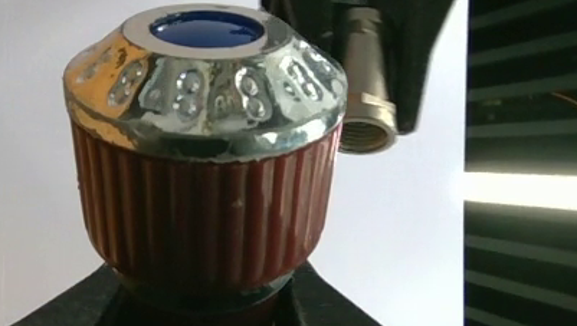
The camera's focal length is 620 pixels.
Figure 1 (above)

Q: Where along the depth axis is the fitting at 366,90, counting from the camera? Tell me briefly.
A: About 7.9 inches from the camera.
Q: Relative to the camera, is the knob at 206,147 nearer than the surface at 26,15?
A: Yes.
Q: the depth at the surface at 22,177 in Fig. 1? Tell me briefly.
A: 29.2 inches or so.
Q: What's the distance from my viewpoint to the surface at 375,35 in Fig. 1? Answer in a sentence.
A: The surface at 375,35 in Fig. 1 sits about 8.4 inches away.
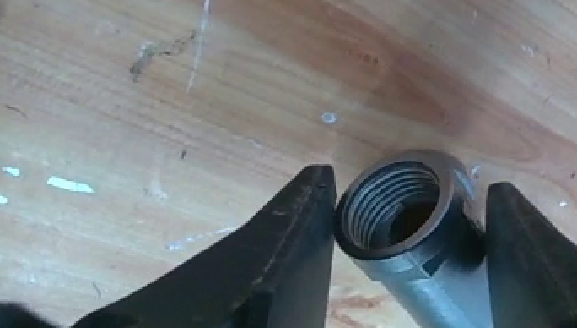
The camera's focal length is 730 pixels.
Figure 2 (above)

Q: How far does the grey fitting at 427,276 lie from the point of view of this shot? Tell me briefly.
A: Roughly 5.4 inches.
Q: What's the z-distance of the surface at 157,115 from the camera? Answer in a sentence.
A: The surface at 157,115 sits about 5.9 inches away.
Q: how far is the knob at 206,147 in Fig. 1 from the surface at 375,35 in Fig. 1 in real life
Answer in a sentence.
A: I'd say 6.0 inches.
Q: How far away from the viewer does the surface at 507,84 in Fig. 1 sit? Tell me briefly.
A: Looks like 96.8 inches.
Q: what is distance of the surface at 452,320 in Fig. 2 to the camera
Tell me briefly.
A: 5.7 inches.
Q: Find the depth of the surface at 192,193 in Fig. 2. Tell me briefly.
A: Looks like 6.4 inches.
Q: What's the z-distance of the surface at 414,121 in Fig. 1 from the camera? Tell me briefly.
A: Estimated at 8.4 inches.
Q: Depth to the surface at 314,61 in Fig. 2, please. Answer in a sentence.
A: The camera is 5.7 inches from the surface at 314,61 in Fig. 2.
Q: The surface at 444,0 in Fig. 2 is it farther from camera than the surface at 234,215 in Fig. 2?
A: No.
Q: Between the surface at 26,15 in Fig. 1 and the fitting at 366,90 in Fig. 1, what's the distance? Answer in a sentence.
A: I'd say 26.0 inches.
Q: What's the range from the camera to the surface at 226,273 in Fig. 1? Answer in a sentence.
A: I'd estimate 3.3 inches.
